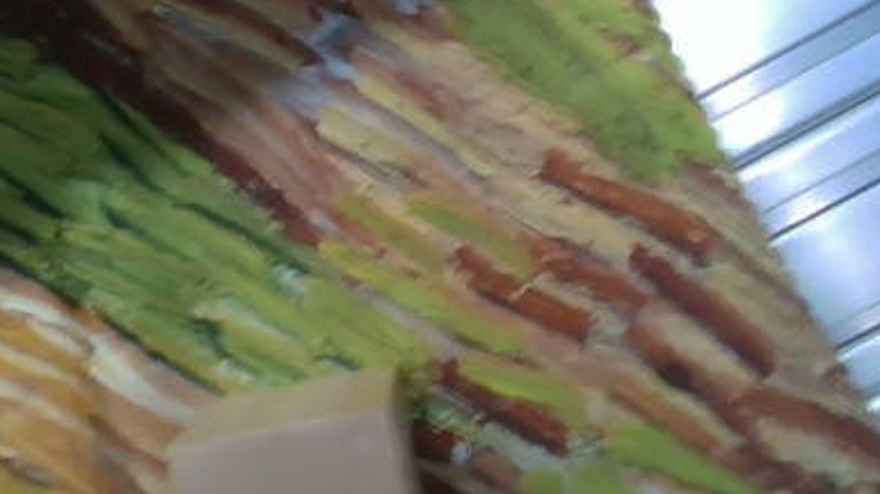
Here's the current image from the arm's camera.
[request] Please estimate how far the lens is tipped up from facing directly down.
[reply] around 5°
